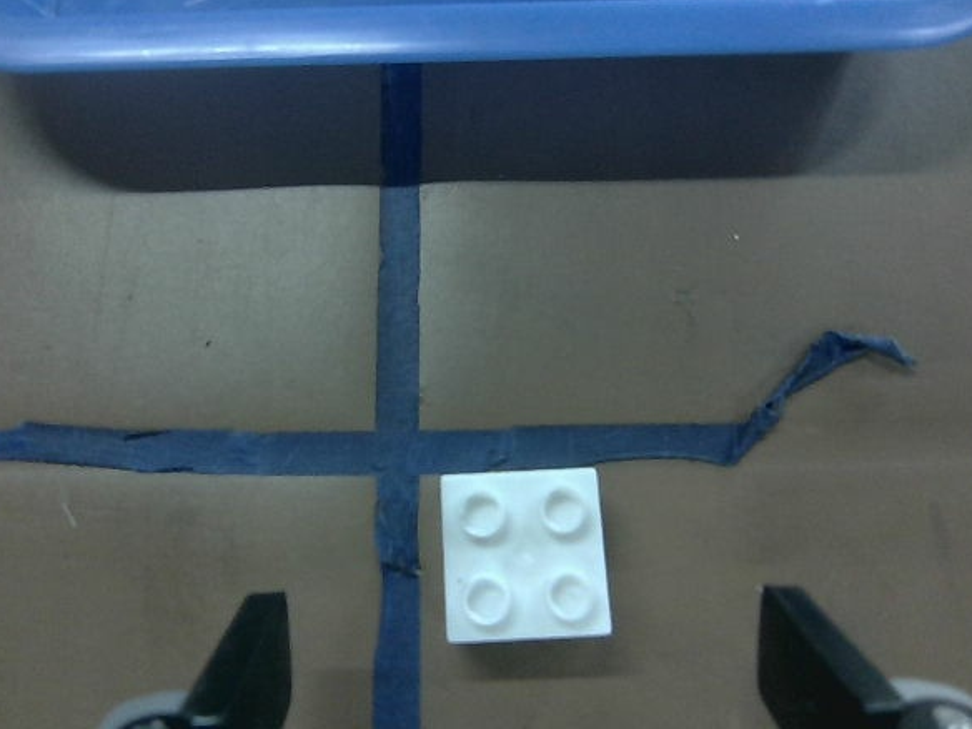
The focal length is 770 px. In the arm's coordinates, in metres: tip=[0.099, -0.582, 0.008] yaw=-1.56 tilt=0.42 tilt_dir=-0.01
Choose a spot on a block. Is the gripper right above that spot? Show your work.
Block: at (520, 530)
Where the gripper would land: (519, 608)
Offset right in the picture ~ 0.000 m
Offset up in the picture ~ 0.015 m
Picture right, in the arm's axes = (cos(yaw), sin(yaw)) = (cos(-1.56), sin(-1.56)) = (0.011, -1.000)
Picture up, in the arm's axes = (-sin(yaw), cos(yaw)) = (1.000, 0.011)
Move = offset right * picture right + offset up * picture up = 0.000 * (0.011, -1.000) + 0.015 * (1.000, 0.011) = (0.015, 0.000) m
Goal = tip + move = (0.099, -0.582) + (0.015, 0.000) = (0.114, -0.582) m
Length of the move = sqrt(0.015**2 + 0.000**2) = 0.015 m
Lined up (within 0.02 m)? 0.015 < 0.02, so yes
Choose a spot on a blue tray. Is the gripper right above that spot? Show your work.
Blue tray: at (32, 0)
Where the gripper would land: (519, 608)
Offset right in the picture ~ -0.121 m
Offset up in the picture ~ 0.150 m
Picture right, in the arm's axes = (cos(yaw), sin(yaw)) = (cos(-1.56), sin(-1.56)) = (0.011, -1.000)
Picture up, in the arm's axes = (-sin(yaw), cos(yaw)) = (1.000, 0.011)
Move = offset right * picture right + offset up * picture up = -0.121 * (0.011, -1.000) + 0.150 * (1.000, 0.011) = (0.149, 0.123) m
Goal = tip + move = (0.099, -0.582) + (0.149, 0.123) = (0.248, -0.459) m
Length of the move = sqrt(0.149**2 + 0.123**2) = 0.193 m
Lined up (within 0.02 m)? 0.193 >= 0.02, so no
